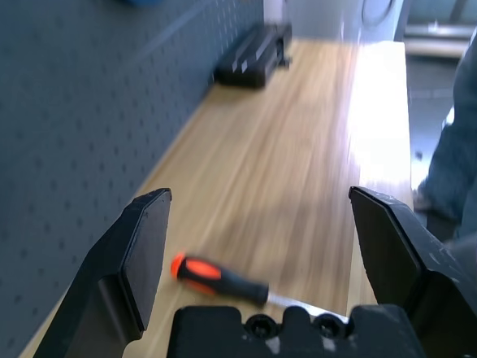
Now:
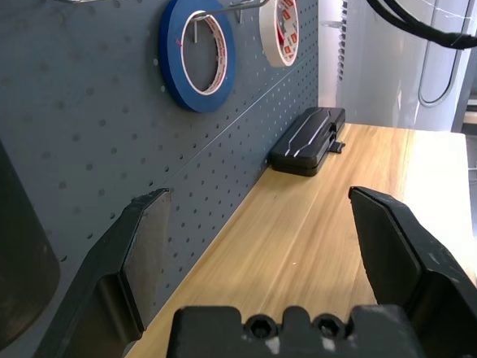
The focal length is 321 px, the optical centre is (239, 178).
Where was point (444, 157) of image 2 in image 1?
[386, 69]
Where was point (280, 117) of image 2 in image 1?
[225, 29]
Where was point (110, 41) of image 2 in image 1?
out of view
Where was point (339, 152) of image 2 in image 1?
[287, 66]
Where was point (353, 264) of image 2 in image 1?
[302, 169]
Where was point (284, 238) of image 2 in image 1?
[235, 149]
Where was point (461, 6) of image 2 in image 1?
out of view
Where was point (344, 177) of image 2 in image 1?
[292, 90]
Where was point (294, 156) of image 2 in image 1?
[242, 72]
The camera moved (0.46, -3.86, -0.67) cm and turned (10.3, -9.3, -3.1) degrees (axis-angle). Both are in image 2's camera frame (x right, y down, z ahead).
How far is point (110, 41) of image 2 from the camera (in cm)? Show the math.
Same point in image 1: out of view, so can't triangulate
Depth ≈ 23.5 cm
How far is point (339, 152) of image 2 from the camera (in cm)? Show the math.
Same point in image 1: (287, 66)
Lens distortion: small
Corrected for the turn = (287, 66) rotated by (-10.3, 9.3, 3.1) degrees = (343, 129)
Parallax in y = 129 - 152 = -23 px
Pixels from centre = 129 - 178 = -49 px
Depth = (focal length * move down - pixels from centre * move ahead) / parallax = (321 * (-3.86) - (-49) * (-0.67)) / (-23) = (-1239.06 - 32.83) / (-23) = -1271.89 / (-23) = 55.3 cm
